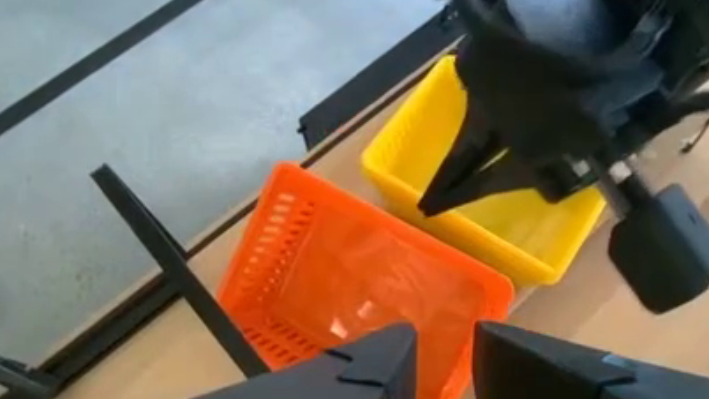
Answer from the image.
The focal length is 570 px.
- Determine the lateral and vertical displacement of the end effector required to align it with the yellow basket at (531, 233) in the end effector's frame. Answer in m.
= right by 0.097; down by 0.076
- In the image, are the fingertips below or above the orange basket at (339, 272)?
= below
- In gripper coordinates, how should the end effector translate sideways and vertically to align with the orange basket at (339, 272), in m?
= left by 0.048; down by 0.095
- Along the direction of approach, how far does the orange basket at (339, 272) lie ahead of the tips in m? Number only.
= 0.289
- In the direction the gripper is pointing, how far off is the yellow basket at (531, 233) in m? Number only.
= 0.320
